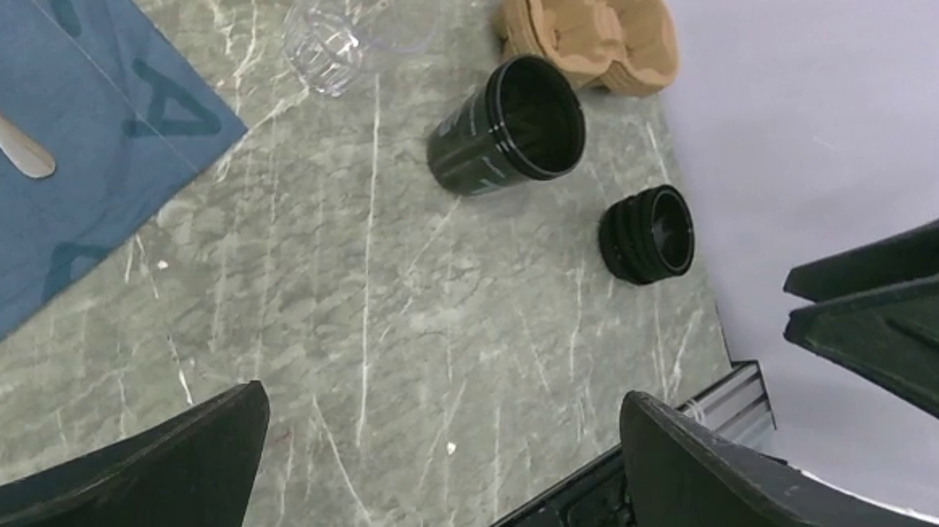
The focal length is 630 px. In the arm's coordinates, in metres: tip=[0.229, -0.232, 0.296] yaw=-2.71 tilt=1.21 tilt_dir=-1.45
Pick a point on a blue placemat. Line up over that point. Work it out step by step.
Blue placemat: pixel (54, 44)
Going straight down, the gripper lands at: (148, 434)
Gap right in the picture ≈ -0.077 m
Gap up in the picture ≈ 0.216 m
Picture right, in the arm's axes = (cos(yaw), sin(yaw)) = (cos(-2.71), sin(-2.71)) = (-0.908, -0.418)
Picture up, in the arm's axes = (-sin(yaw), cos(yaw)) = (0.418, -0.908)
Move = gap right · picture right + gap up · picture up = -0.077 · (-0.908, -0.418) + 0.216 · (0.418, -0.908) = (0.160, -0.164) m
New position = tip + move = (0.229, -0.232) + (0.160, -0.164) = (0.389, -0.396) m
Length of the move = √(0.160² + (-0.164)²) = 0.229 m
Lined up before moving (within 0.02 m)? 0.229 ≥ 0.02, so no
